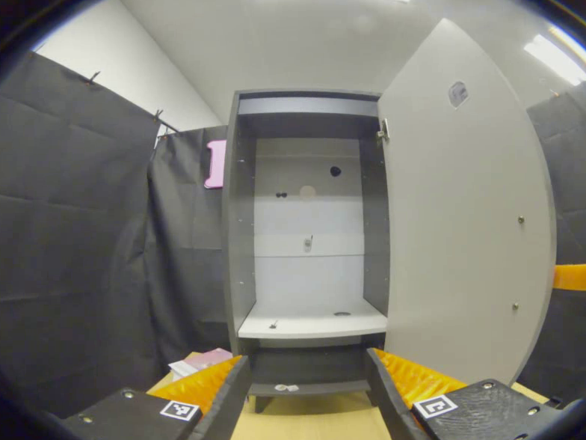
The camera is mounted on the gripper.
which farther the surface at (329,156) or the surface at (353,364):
the surface at (329,156)
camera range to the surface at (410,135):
40 cm
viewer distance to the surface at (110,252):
87 cm
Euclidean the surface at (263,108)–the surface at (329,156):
35 cm
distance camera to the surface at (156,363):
89 cm
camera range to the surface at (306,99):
54 cm
